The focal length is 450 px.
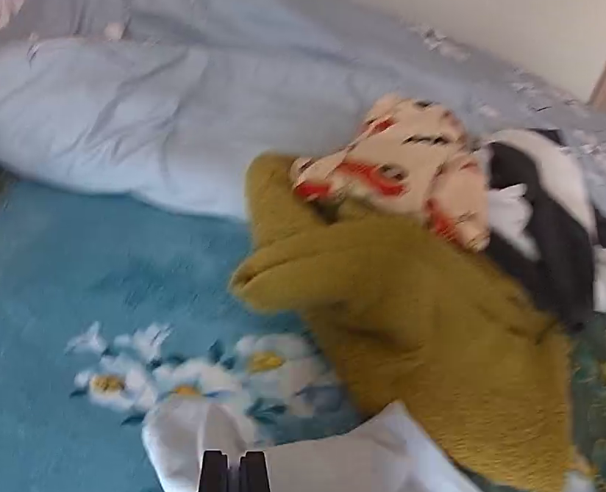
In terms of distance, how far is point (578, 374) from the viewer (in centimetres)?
38.0

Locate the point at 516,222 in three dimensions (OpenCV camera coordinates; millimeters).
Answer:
(190, -29, 373)

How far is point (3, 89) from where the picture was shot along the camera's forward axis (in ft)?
1.363

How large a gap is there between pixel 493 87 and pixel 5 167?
2.723ft

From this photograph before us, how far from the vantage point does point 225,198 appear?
0.455 meters

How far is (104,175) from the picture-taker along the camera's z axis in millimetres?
446

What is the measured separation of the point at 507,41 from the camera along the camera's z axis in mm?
1392

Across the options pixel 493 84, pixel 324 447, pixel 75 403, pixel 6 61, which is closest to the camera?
pixel 324 447

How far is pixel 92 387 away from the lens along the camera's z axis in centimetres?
29.9

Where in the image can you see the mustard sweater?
(425,335)

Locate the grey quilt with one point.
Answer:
(190, 107)

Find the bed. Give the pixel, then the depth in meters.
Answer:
(43, 342), 0.319 meters

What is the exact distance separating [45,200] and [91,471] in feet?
1.039

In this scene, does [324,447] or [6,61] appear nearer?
[324,447]

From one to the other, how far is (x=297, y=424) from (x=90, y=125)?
37.2cm

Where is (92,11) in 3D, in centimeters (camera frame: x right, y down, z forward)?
(-34.1, -44.0, 66.6)

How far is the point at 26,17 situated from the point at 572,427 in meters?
1.024

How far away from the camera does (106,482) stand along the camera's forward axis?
0.249 meters

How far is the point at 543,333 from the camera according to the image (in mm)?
361

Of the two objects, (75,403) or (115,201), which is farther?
(115,201)
